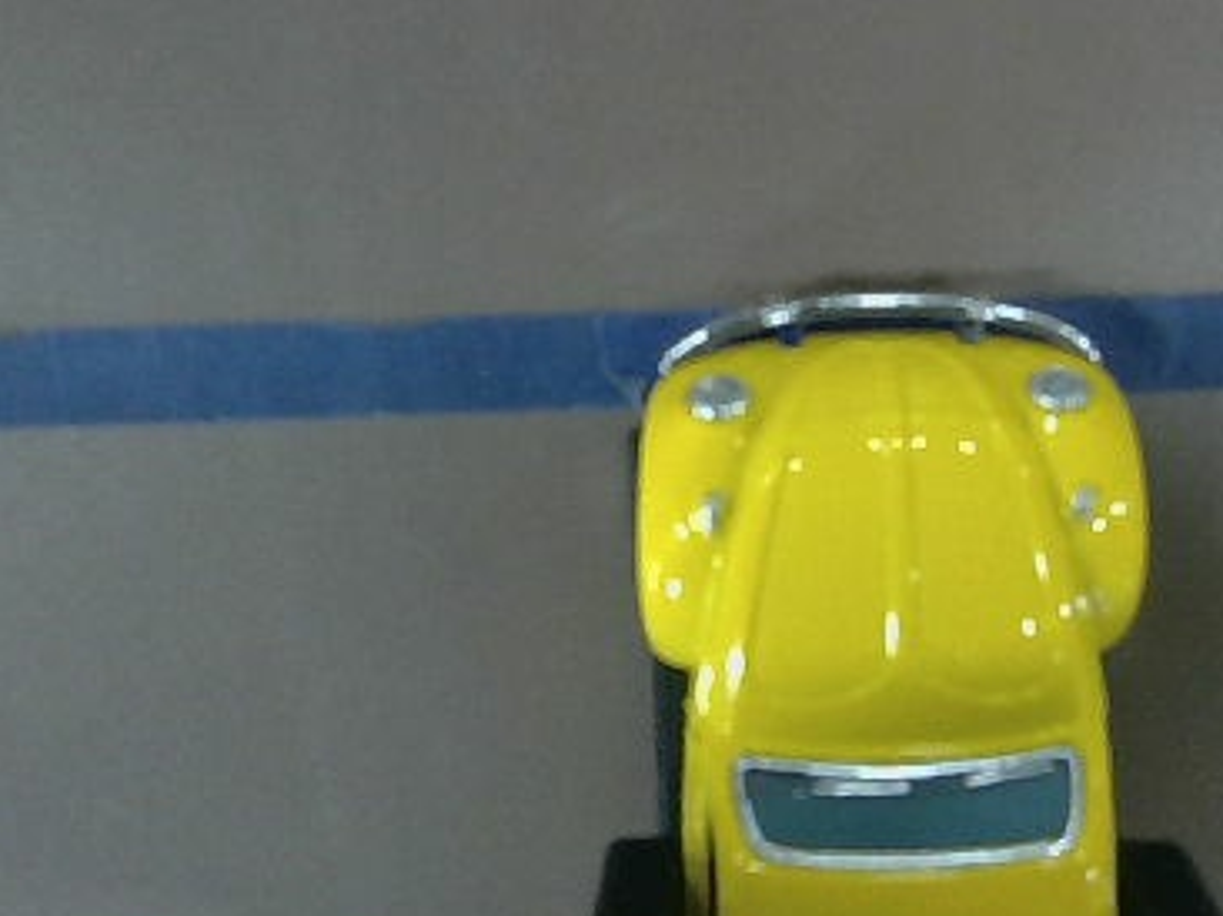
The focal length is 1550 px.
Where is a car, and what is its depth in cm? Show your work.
Pixel: (900, 603)
Edges: (680, 733), (1107, 733)
Apparent span = 1107 - 680 = 427 px
Real span ≈ 3.9 cm
Distance = focal length · real span / apparent span = 1550 · 3.9 / 427 = 14.2 cm
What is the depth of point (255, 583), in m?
0.166
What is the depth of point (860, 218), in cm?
16.2
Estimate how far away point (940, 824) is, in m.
0.137
